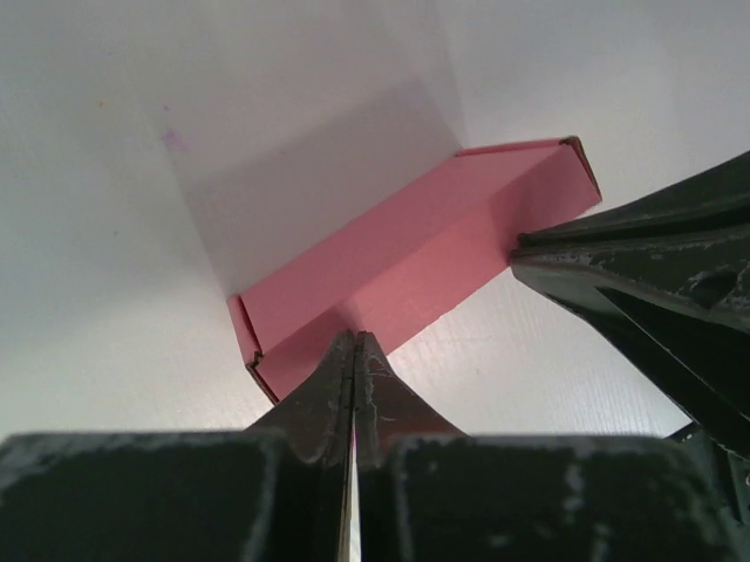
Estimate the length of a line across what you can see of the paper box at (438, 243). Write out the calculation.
Physical span ≈ 12.6 cm
Opposite edges: (247, 365), (583, 151)
Span in pixels = √((583 − 247)² + (365 − 151)²) = 398 px
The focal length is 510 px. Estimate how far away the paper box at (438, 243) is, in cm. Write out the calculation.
Distance = focal length × physical span / span in pixels = 510 × 12.6 / 398 = 16.1 cm
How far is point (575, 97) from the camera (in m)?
0.25
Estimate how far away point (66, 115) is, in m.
0.19
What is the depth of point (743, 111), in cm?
28.3
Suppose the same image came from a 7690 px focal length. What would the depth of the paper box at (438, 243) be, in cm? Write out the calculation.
Distance = focal length × physical span / span in pixels = 7690 × 12.6 / 398 = 243.5 cm
